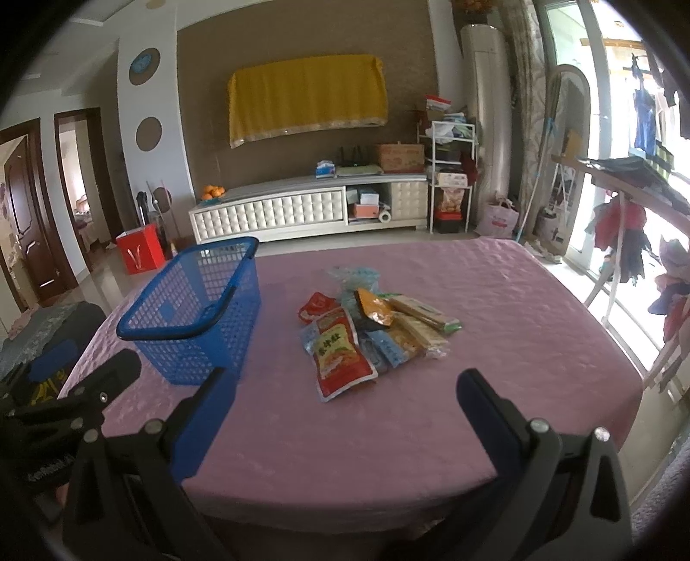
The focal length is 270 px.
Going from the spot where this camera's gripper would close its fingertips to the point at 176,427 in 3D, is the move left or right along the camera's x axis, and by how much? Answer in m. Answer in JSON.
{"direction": "left", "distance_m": 0.055}

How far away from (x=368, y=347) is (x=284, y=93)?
1.84 meters

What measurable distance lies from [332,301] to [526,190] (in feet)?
5.96

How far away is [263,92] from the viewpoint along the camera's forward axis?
54.08 inches

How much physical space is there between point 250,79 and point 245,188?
0.84 meters

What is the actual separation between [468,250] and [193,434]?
0.66 meters

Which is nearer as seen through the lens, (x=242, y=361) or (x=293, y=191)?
(x=242, y=361)

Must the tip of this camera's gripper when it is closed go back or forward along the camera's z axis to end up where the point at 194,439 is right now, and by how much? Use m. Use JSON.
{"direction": "back", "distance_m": 0.063}

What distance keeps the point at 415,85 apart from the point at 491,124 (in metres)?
0.63

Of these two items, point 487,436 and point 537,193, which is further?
point 537,193

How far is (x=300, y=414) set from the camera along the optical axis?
289 mm

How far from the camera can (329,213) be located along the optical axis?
5.554 feet

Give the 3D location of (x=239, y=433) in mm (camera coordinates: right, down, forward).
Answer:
(-128, 168, 265)

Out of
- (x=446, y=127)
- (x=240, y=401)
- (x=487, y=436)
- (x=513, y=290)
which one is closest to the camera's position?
(x=487, y=436)

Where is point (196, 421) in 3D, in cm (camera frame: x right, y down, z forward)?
(-5.0, 4.3, 7.0)

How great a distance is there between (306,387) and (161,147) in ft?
7.34

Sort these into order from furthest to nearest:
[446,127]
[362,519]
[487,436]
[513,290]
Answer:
[446,127] > [513,290] > [362,519] > [487,436]

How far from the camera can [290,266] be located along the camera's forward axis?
23.68 inches

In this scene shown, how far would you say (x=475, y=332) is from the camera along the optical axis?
1.239ft

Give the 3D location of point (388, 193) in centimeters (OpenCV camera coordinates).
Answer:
(28.2, -67.1, 167.7)

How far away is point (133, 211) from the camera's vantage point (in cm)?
225.0

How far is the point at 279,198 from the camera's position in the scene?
159.5 centimetres

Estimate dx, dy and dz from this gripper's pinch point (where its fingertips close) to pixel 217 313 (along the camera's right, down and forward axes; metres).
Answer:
(-0.141, -0.014, 0.134)

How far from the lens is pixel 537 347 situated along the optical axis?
0.33m

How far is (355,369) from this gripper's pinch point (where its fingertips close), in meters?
0.19

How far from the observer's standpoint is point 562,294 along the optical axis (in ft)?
1.39
